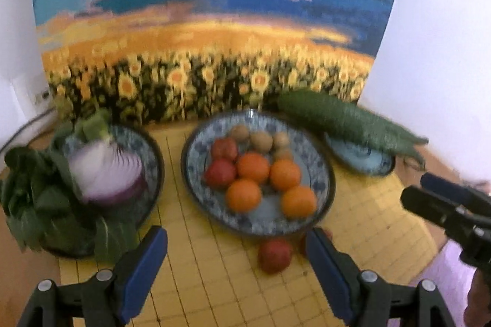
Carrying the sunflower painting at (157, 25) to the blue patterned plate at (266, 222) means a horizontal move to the right in the frame.
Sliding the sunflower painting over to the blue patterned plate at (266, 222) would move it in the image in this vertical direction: down.
